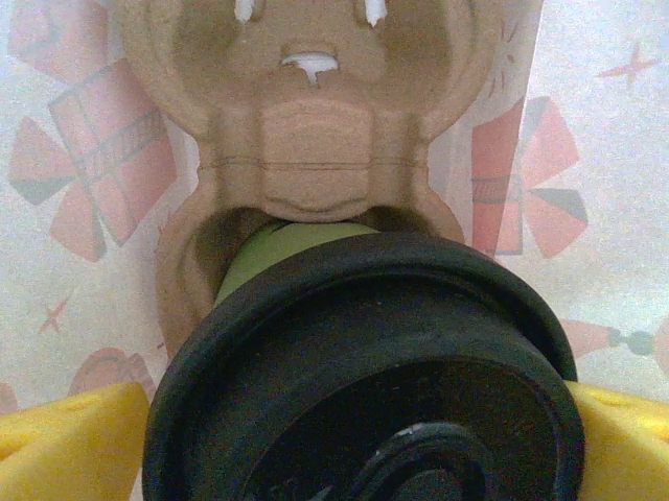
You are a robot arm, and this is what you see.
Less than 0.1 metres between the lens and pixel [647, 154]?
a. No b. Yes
a
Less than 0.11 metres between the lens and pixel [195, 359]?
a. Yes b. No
a
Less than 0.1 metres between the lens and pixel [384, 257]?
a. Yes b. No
a
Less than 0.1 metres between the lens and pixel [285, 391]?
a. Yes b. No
a
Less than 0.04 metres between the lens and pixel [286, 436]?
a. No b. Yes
a
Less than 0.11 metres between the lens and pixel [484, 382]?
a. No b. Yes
b
